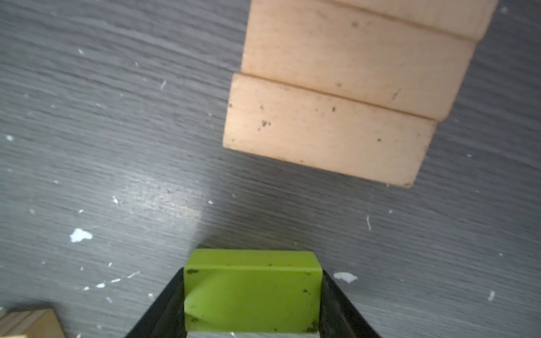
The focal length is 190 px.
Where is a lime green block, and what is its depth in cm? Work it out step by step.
Position in the image: (250, 290)
Edge pixels: (184, 290), (320, 291)
Size in the image = sqrt((320 - 184)^2 + (291 - 290)^2) = 136 px
Physical size ≈ 5.8 cm
Distance from the camera = focal length * physical size / size in the image = 190 * 5.8 / 136 = 8.1 cm
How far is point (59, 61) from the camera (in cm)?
7.5
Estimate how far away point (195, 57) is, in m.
0.075
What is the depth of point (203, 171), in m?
0.086
